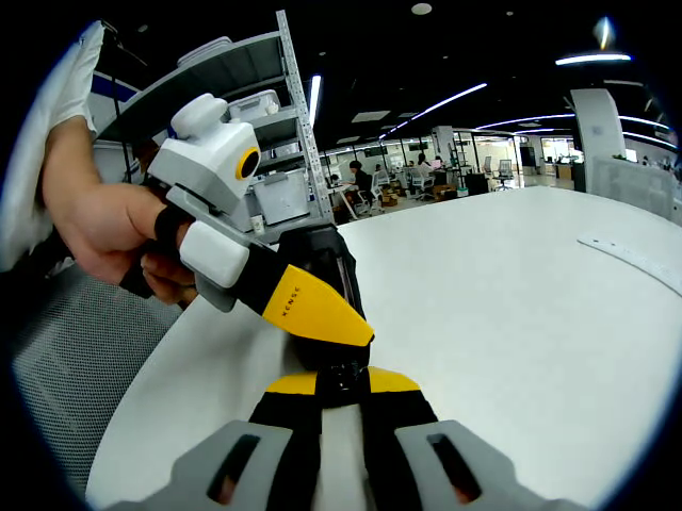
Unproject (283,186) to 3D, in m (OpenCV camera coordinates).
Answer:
(-0.321, -0.403, 1.110)

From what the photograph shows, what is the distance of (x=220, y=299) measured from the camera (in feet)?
0.357

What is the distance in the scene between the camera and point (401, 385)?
8.4 centimetres

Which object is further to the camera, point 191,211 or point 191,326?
point 191,326

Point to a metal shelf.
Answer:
(293,106)

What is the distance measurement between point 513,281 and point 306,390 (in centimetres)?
19.0

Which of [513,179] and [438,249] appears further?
[513,179]

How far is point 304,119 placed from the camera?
840 mm

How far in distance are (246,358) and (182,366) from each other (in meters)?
0.074

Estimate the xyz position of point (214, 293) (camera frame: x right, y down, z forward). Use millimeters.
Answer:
(-71, 16, 109)

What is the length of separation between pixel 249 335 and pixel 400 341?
13.3cm

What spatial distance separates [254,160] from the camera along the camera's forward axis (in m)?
0.153

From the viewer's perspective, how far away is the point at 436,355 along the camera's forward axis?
12.2 centimetres

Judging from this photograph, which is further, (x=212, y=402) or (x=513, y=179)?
(x=513, y=179)

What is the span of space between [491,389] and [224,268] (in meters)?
0.146

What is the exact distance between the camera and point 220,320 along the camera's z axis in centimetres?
22.7

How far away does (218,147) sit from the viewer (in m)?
0.111

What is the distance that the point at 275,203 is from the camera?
113.4 centimetres
